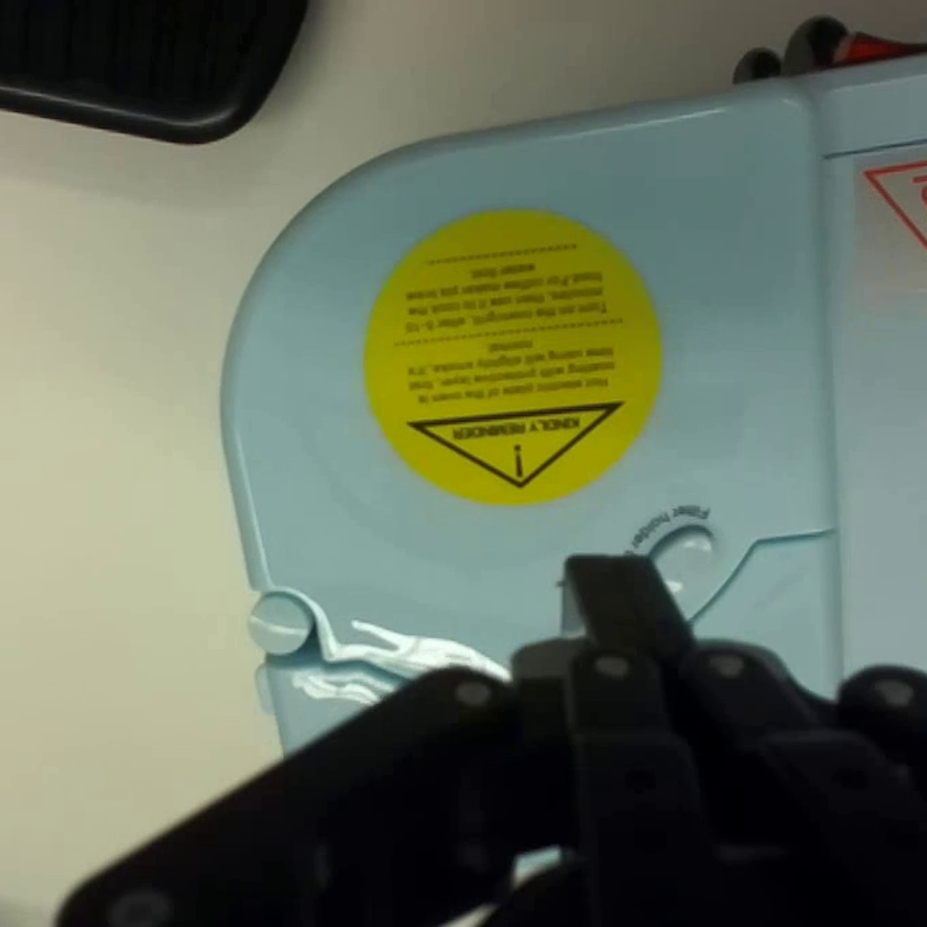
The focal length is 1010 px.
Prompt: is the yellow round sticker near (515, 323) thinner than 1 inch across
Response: No

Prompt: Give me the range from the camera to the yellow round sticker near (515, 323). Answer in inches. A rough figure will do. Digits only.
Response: 8

